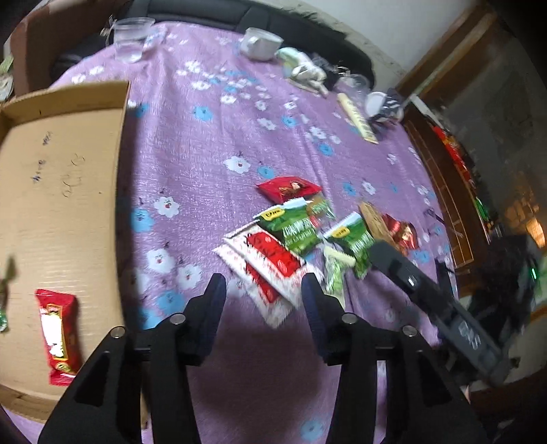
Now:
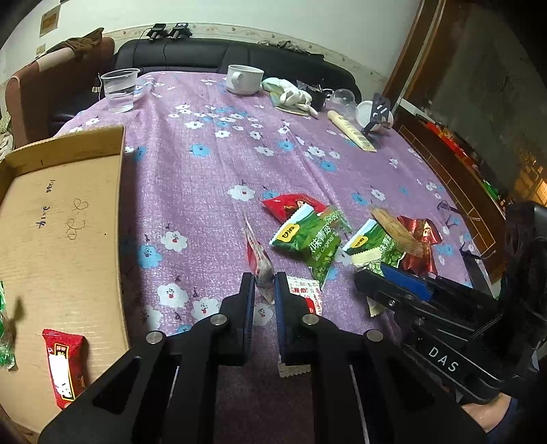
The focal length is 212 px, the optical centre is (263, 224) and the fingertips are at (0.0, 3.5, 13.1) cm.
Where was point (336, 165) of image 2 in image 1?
[334, 150]
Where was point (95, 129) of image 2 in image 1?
[99, 80]
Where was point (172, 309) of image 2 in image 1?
[159, 274]
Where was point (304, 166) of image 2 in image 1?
[303, 146]
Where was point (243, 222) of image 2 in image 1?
[234, 195]
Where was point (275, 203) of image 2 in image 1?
[268, 183]
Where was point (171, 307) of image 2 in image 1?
[158, 272]
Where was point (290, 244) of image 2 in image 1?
[268, 223]
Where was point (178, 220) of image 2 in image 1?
[173, 185]
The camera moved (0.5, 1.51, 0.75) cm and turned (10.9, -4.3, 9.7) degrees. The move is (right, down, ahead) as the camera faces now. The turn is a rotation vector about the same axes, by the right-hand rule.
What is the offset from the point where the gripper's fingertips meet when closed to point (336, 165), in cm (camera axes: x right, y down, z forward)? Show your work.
Same point in image 1: (334, 150)
Lens distortion: too large to triangulate
Depth by eye ≈ 30.3 cm
Right of the camera ≈ 11.2 cm
Down from the camera ≈ -9.1 cm
Offset = (right, down, depth) - fingertips = (11.2, -9.1, 30.3) - (0.0, 3.5, 13.1) = (11.2, -12.6, 17.2) cm
Between the fingers? no
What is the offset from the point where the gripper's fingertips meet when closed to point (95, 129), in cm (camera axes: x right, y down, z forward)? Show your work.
Same point in image 1: (99, 80)
Lens distortion: too large to triangulate
Depth by eye ≈ 16.9 cm
Right of the camera ≈ -19.6 cm
Down from the camera ≈ -11.1 cm
Offset = (right, down, depth) - fingertips = (-19.6, -11.1, 16.9) - (0.0, 3.5, 13.1) = (-19.6, -14.6, 3.8) cm
Between the fingers? no
